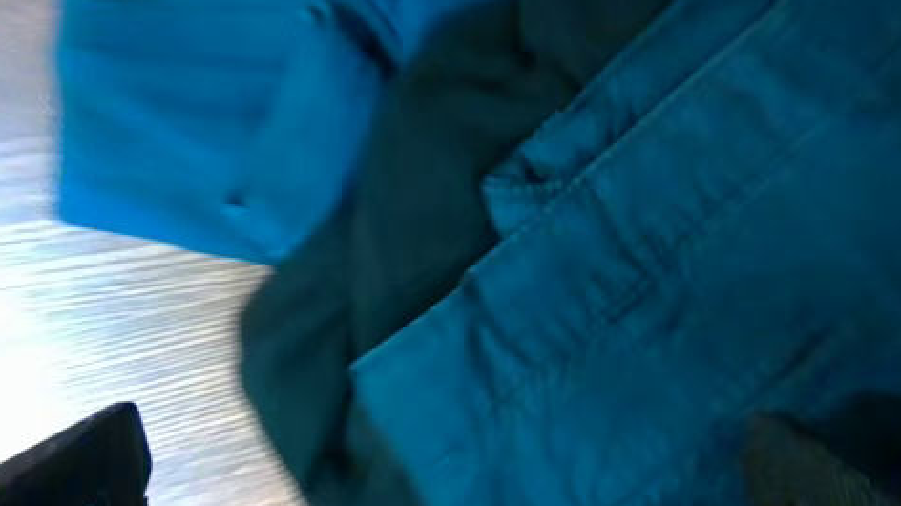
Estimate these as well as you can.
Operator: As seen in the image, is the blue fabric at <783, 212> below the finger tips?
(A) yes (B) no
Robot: B
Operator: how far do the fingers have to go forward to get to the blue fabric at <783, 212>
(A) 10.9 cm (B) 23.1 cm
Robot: A
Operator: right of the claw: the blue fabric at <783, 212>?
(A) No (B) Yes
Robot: B
